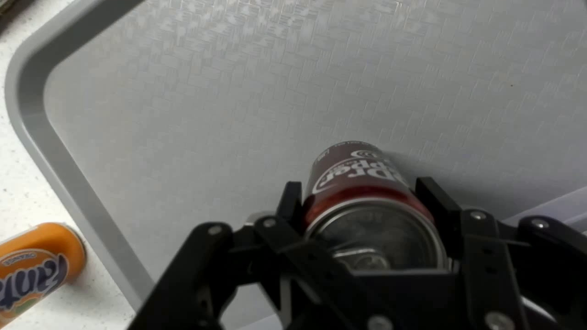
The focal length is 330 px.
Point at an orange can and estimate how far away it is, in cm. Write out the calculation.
Position in the image: (43, 252)
Edges: (9, 238), (47, 295)
Apparent size = √((47 − 9)² + (295 − 238)²) = 69 px
Actual size ≈ 5.4 cm
Depth = focal length × actual size ÷ apparent size = 330 × 5.4 ÷ 69 = 25.8 cm
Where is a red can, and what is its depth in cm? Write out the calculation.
Position in the image: (368, 219)
Edges: (303, 206), (422, 204)
Apparent size = √((422 − 303)² + (206 − 204)²) = 119 px
Actual size ≈ 4.8 cm
Depth = focal length × actual size ÷ apparent size = 330 × 4.8 ÷ 119 = 13.3 cm
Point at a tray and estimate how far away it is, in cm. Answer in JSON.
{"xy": [182, 102], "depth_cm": 25.7}
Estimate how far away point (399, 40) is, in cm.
22.5
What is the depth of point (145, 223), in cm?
28.5
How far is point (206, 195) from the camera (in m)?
0.27
